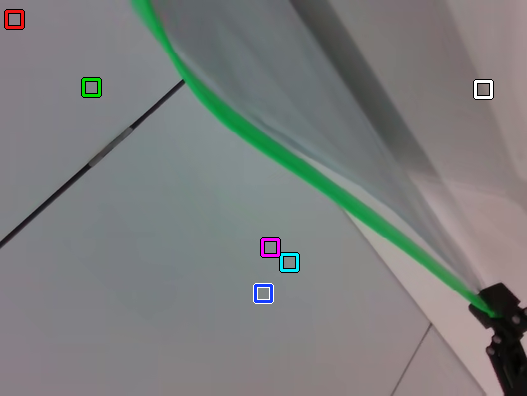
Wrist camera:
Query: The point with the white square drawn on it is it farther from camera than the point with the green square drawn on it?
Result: no
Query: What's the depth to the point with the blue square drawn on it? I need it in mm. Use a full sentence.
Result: The point with the blue square drawn on it is at a depth of 491 mm.
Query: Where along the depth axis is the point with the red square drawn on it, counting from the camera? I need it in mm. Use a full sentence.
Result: The z-distance from the camera to the point with the red square drawn on it is 380 mm.
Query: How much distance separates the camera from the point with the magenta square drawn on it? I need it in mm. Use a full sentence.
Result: Seen from the camera, the point with the magenta square drawn on it lies at a depth of 498 mm.
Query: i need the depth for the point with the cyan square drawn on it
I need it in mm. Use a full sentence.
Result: The photo places the point with the cyan square drawn on it at a depth of 509 mm.
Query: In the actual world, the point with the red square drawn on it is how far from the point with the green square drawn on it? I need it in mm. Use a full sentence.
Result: Straight-line distance, the point with the red square drawn on it to the point with the green square drawn on it: 72 mm.
